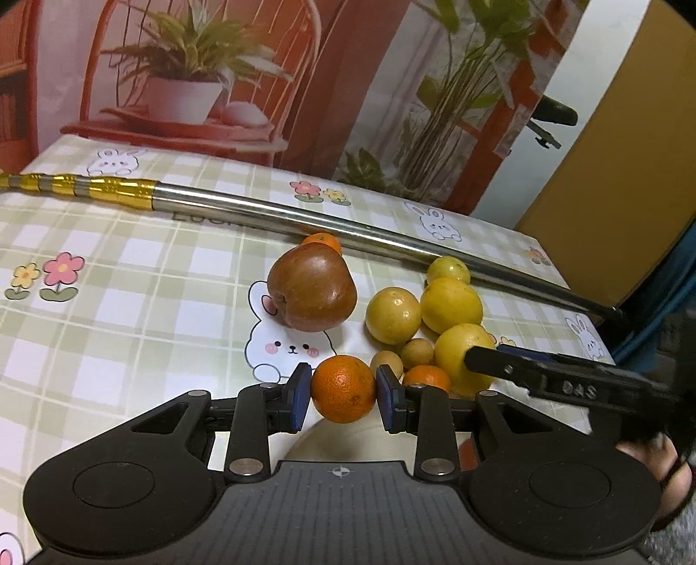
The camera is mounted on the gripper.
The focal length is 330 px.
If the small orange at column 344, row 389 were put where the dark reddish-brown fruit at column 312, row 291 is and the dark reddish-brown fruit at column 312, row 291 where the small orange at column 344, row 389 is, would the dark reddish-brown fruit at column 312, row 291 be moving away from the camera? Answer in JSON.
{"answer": "no"}

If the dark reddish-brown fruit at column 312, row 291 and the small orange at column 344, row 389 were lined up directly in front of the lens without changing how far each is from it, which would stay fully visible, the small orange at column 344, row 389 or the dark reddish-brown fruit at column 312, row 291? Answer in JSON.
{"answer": "the small orange"}

